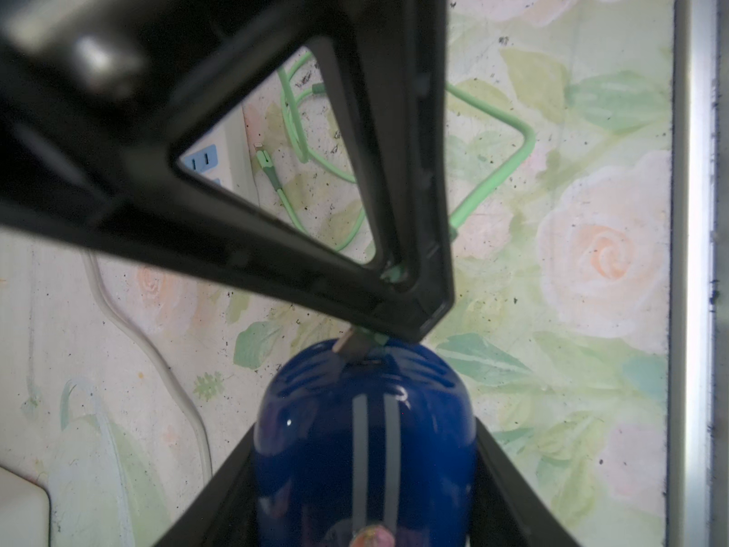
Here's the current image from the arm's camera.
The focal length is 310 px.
which is nearer, the point at x=316, y=195 or the point at x=459, y=433 the point at x=459, y=433
What is the distance between the camera and the point at x=133, y=470, in m? No need to be exact. 0.30 m
What's the camera's distance to the point at x=236, y=326, in m? No need to be exact. 0.25 m
depth of the point at x=144, y=427
I need it in m. No need to be exact. 0.30 m
Find which of the point at x=32, y=326 and the point at x=526, y=488 lies farther from the camera. the point at x=32, y=326
Please estimate how far the point at x=236, y=326 lies from the point at x=316, y=195. I need it in m. No need to be exact. 0.12 m
